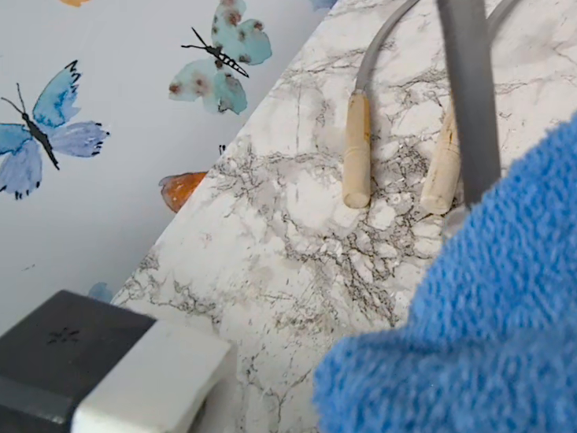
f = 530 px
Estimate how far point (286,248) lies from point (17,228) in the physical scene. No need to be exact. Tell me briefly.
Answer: Point (17,228) and point (286,248) are 0.30m apart.
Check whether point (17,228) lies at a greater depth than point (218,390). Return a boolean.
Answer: True
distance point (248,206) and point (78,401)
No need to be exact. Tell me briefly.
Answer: The real-world distance between point (248,206) and point (78,401) is approximately 0.46m.
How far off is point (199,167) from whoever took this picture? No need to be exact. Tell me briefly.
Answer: From the lens, point (199,167) is about 0.73m away.
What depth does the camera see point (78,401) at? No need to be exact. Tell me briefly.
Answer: Point (78,401) sits 0.11m from the camera.
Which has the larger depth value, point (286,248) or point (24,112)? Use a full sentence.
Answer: Checking point (286,248) against point (24,112), the farther from the camera turns out to be point (24,112).
